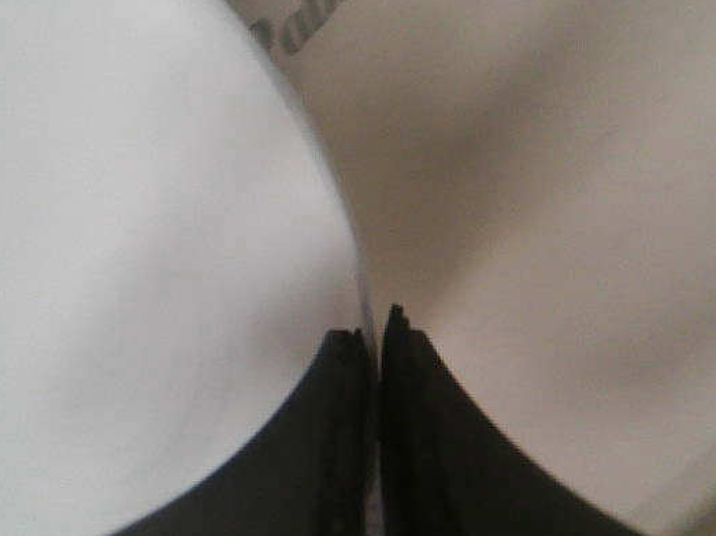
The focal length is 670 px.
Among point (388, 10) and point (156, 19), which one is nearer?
point (156, 19)

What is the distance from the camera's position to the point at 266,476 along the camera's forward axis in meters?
0.074

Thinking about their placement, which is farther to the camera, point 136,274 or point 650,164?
point 650,164

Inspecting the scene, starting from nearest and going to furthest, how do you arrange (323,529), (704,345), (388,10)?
(323,529) → (704,345) → (388,10)

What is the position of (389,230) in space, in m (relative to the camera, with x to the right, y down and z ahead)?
(0.010, -0.013, 0.222)

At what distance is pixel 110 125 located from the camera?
156mm

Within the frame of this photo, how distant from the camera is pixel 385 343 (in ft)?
0.376

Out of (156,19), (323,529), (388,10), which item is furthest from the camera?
(388,10)

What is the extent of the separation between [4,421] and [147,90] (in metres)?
0.094

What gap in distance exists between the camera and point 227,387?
159mm

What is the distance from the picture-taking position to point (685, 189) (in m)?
0.193

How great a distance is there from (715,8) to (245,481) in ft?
0.625

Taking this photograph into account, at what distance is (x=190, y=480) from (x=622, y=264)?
13.4 cm

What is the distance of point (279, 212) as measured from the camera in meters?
0.149

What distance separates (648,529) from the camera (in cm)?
20.5

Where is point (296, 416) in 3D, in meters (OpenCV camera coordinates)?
(-0.008, 0.019, 0.090)

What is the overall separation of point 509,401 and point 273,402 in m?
0.088

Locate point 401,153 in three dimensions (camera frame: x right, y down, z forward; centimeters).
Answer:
(1.4, -3.8, 22.0)

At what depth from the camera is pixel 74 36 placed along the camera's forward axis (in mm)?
153

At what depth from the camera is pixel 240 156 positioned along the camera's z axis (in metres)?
0.150

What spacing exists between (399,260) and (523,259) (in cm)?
4.0

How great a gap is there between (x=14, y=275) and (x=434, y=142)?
0.414ft

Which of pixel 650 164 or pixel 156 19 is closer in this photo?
pixel 156 19
